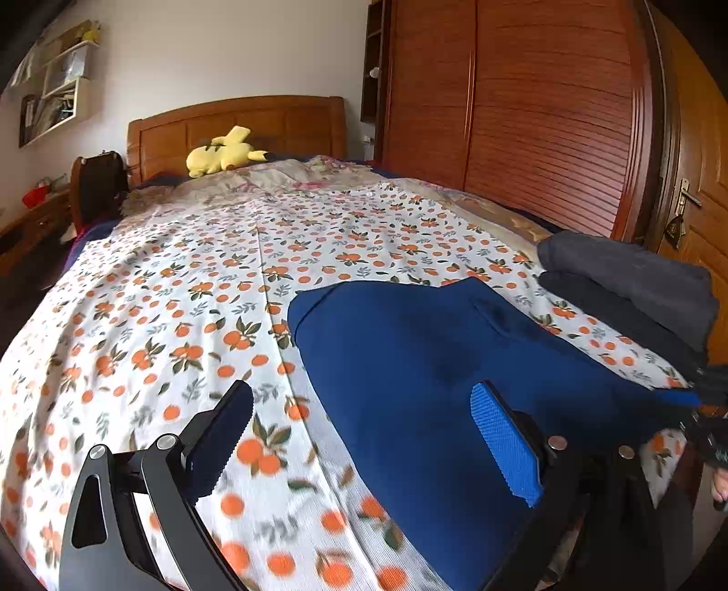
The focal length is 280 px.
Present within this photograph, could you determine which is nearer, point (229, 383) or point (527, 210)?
point (229, 383)

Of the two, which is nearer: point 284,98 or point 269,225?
point 269,225

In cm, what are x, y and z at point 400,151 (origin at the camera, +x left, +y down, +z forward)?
(-21.7, -88.0, 140.9)

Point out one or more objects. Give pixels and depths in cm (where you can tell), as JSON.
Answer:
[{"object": "yellow plush toy", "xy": [223, 155], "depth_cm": 127.6}, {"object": "folded dark blue fabric garment", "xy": [432, 364]}, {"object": "white orange-printed bedsheet", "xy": [182, 318], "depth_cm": 35.7}, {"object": "wooden headboard", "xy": [237, 118], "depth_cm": 135.1}]

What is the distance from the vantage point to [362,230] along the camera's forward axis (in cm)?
66.3

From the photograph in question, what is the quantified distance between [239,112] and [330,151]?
0.694 metres

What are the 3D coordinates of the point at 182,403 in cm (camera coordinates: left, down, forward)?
(18.9, 10.2, 23.7)

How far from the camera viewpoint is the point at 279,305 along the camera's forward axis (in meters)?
0.396

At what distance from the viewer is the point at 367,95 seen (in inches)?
64.36

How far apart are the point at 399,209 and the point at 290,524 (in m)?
0.822

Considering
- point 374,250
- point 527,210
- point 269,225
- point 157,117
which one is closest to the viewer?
point 374,250

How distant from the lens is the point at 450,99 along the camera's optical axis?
3.156 feet

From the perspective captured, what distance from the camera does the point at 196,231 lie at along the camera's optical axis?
666 millimetres

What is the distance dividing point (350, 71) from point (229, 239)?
1824mm

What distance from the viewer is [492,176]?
916 mm

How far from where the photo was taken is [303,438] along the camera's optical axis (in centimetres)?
22.1

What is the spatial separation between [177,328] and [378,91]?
1.697m

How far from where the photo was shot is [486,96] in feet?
2.589
